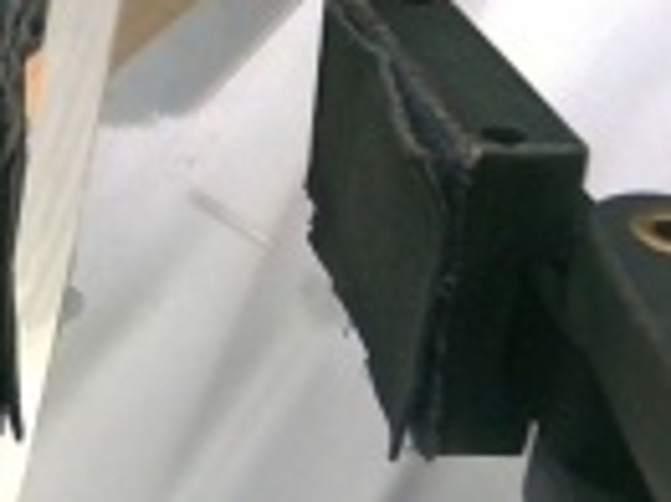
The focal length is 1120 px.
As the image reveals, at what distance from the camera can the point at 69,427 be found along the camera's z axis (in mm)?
409

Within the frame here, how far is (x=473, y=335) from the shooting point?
90 mm

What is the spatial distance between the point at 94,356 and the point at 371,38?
1.157 ft

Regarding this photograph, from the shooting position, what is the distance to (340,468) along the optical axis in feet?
1.232

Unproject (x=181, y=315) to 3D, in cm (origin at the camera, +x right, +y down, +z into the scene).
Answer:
(-6.2, 2.5, 44.7)

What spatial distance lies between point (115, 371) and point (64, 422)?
0.094 ft

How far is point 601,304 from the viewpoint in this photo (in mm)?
80

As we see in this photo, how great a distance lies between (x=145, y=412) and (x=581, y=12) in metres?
0.302

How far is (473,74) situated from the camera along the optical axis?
0.094m

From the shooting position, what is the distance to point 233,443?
0.391 metres

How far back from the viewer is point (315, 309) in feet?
1.430

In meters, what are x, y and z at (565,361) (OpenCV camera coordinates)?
(0.016, 0.008, 0.086)

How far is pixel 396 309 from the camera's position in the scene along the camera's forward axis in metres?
0.096

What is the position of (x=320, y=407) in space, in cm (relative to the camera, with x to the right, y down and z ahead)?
(-0.7, 5.3, 39.8)

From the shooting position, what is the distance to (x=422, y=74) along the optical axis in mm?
93
